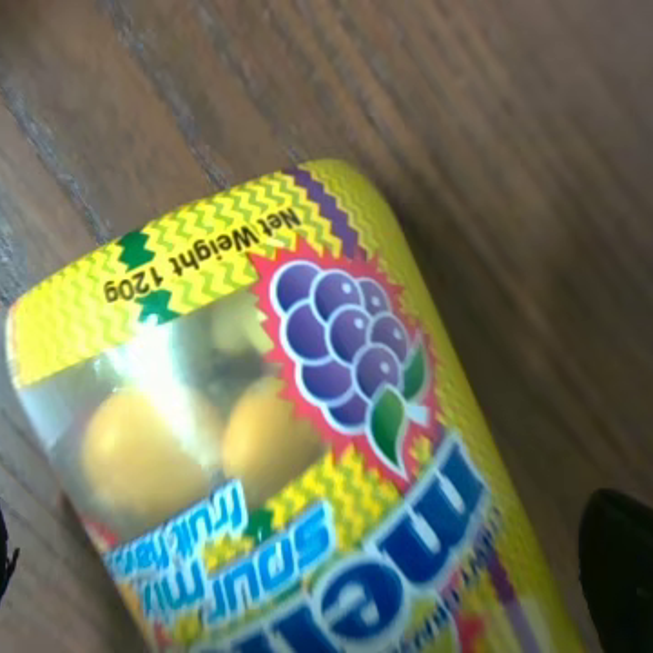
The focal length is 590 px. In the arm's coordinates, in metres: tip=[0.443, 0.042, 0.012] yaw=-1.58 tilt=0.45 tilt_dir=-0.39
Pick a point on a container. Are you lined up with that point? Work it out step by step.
Container: at (245, 396)
Where the gripper would land: (281, 540)
Offset right in the image ≈ -0.010 m
Offset up in the image ≈ 0.027 m
Image right, in the arm's axes = (cos(yaw), sin(yaw)) = (cos(-1.58), sin(-1.58)) = (-0.009, -1.000)
Image up, in the arm's axes = (-sin(yaw), cos(yaw)) = (1.000, -0.009)
Move = offset right · image right + offset up · image up = -0.010 · (-0.009, -1.000) + 0.027 · (1.000, -0.009) = (0.027, 0.010) m
Goal = tip + move = (0.443, 0.042) + (0.027, 0.010) = (0.470, 0.052) m
Length of the move = √(0.027² + 0.010²) = 0.029 m
Lined up (within 0.02 m)? 0.029 ≥ 0.02, so no
